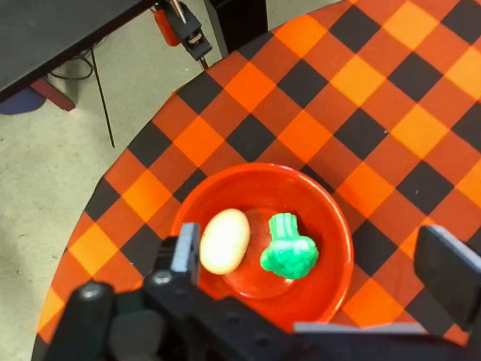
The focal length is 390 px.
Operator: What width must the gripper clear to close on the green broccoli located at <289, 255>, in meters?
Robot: 0.040 m
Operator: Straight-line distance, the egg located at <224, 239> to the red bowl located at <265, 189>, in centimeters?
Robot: 6.5 cm
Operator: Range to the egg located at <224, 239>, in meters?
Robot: 0.372 m
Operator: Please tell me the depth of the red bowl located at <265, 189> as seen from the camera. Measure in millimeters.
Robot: 392 mm
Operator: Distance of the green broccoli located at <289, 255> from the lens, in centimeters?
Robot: 33.4 cm
